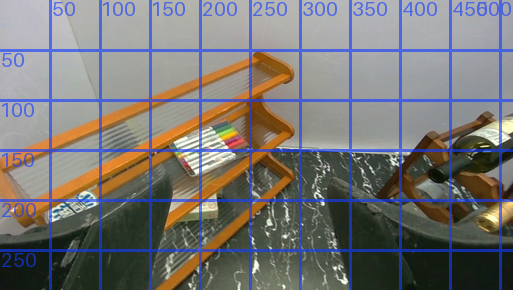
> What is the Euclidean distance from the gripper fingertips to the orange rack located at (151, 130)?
28.4 cm
